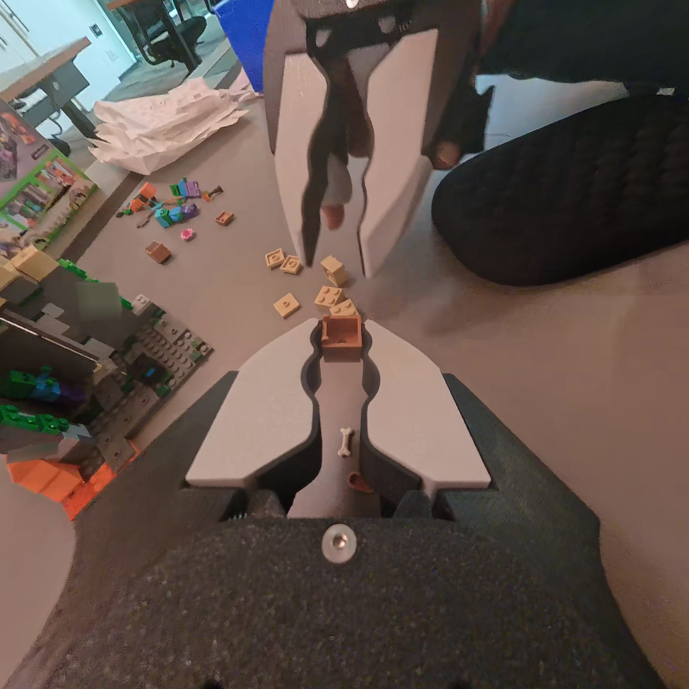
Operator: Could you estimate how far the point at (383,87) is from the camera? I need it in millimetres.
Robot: 118 mm.
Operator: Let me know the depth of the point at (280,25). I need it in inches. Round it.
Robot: 5 in.
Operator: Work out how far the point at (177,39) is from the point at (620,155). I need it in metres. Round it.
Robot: 3.44 m.
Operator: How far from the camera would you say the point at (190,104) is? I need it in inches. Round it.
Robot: 17 in.
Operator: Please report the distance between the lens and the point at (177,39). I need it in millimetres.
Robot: 2280 mm.
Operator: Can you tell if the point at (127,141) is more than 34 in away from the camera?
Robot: Nope.
